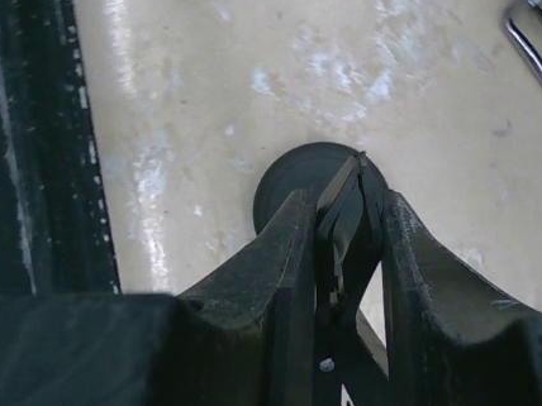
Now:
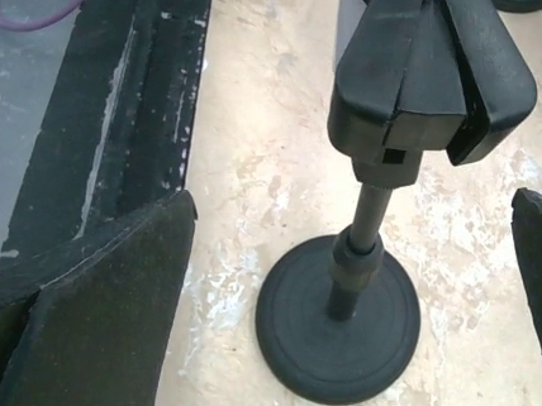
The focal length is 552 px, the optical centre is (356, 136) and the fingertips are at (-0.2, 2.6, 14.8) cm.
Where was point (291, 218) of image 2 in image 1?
[189, 94]
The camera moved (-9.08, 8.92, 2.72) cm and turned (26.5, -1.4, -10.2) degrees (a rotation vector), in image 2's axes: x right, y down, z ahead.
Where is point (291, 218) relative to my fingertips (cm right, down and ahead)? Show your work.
Same point in image 1: (189, 94)
Lens distortion: small
Without the rotation = (189, 94) rotated by (-26.5, 1.4, 10.2) degrees = (181, 328)
Disparity in x = 181 - 291 = -110 px
Pixels from centre = 181 - 356 = -175 px
Depth = (focal length * move right - pixels from centre * move ahead) / disparity = (552 * (-9.08) - (-175) * 2.72) / (-110) = (-5012.16 - (-476)) / (-110) = -4536.16 / (-110) = 41.2 cm
Right of the camera = (x - centre x) * depth / focal length = (291 - 356) * 41.2 / 552 = -4.9 cm
Down from the camera = (y - centre y) * depth / focal length = (218 - 136) * 41.2 / 552 = 6.1 cm
From the fingertips = (right, down, depth) - fingertips = (-4.9, 6.1, 41.2) - (-0.2, 2.6, 14.8) = (-4.7, 3.5, 26.4) cm
Between the fingers? no
